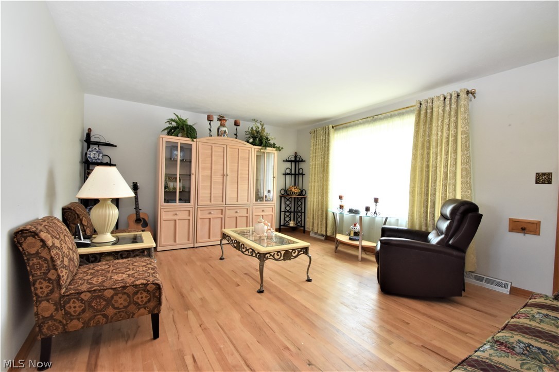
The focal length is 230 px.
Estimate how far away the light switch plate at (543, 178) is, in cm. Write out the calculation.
Endpoints: (535, 178), (552, 178)
Physical span ≈ 17.1 cm
Span in pixels = 552 − 535 = 17 px
Distance = focal length × physical span / span in pixels = 230 × 17.1 / 17 = 231.4 cm
